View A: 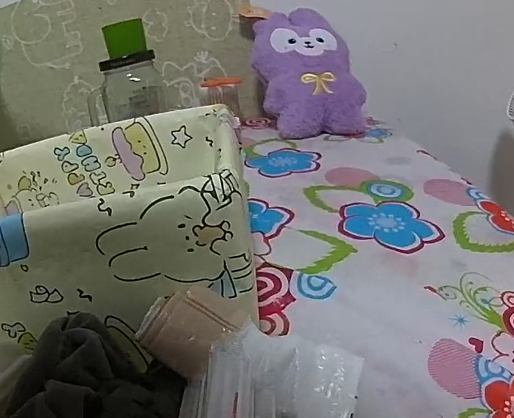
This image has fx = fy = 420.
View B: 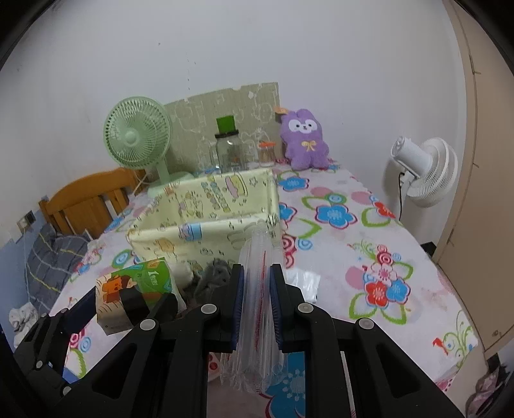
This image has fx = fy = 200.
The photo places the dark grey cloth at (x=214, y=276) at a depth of 197 mm.
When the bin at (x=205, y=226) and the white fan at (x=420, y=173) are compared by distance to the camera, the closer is the bin.
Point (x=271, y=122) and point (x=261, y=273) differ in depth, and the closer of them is point (x=261, y=273).
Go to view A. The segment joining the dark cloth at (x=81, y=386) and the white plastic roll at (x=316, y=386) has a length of 89 mm.
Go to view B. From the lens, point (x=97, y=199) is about 718 mm away.
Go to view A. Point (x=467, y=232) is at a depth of 299 mm.
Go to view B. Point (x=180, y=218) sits 357 mm from the camera.
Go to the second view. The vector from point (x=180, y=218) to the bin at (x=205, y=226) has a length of 178 mm.
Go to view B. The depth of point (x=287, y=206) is 399 mm.
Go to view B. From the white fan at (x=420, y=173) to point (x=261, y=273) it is 738 mm.
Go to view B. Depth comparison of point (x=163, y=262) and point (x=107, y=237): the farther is point (x=107, y=237).
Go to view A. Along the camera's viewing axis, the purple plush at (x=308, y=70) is 532 mm out.
